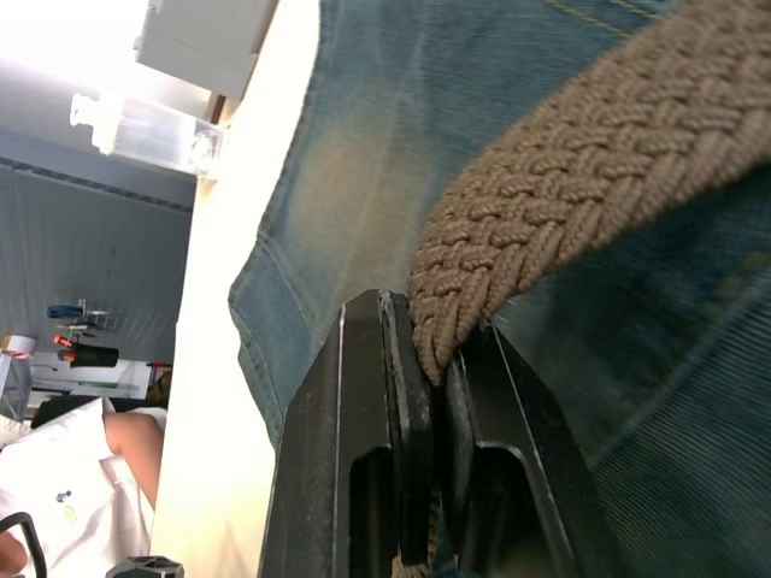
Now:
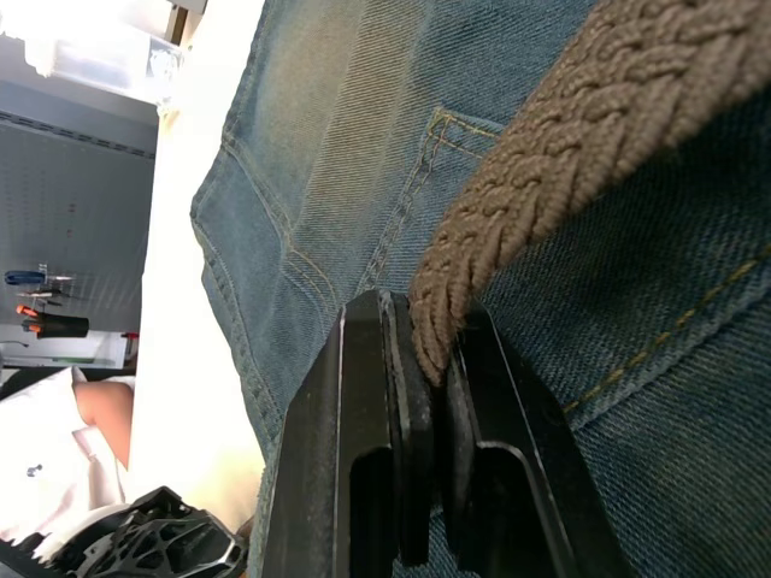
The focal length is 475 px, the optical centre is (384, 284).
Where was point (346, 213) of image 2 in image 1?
hidden
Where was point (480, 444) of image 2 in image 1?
on the gripper
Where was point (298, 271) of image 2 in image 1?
hidden
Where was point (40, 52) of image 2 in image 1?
[105, 135]
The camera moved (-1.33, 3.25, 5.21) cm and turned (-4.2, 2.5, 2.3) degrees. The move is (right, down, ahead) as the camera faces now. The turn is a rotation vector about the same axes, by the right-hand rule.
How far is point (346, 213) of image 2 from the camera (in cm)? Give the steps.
Same point in image 1: hidden, so can't triangulate
Estimated depth ≈ 15.9 cm
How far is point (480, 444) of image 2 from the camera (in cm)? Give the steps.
Same point in image 1: it moves with the camera, so can't triangulate
Estimated depth ≈ 5.6 cm
